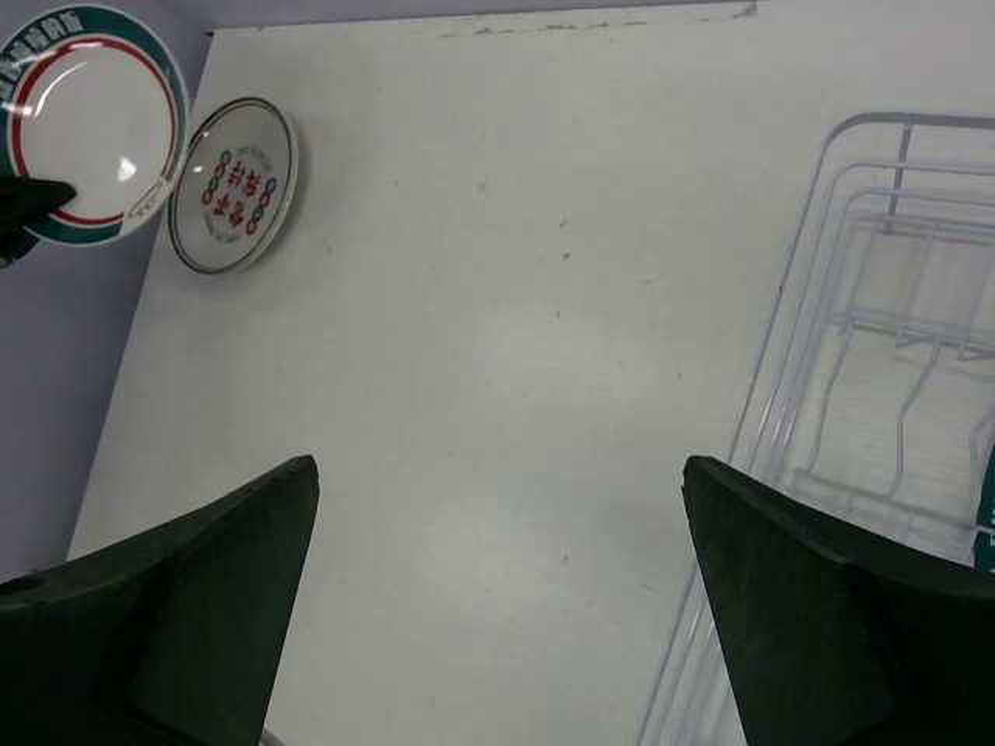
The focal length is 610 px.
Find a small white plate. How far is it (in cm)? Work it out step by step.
Pixel: (229, 202)
Edges: (204, 272), (267, 101)
Size in pixels = sqrt((267 - 204)**2 + (272 - 101)**2) = 182 px
Actual size ~ 19.6 cm
Distance = focal length * actual size / size in pixels = 610 * 19.6 / 182 = 65.7 cm
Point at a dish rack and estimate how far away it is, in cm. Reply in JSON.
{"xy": [868, 411], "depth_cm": 36.9}
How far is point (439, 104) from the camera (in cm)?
56.4
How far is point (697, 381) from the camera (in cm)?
42.1
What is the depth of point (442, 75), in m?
0.57
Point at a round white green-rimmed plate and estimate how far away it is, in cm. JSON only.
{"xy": [95, 104], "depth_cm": 51.6}
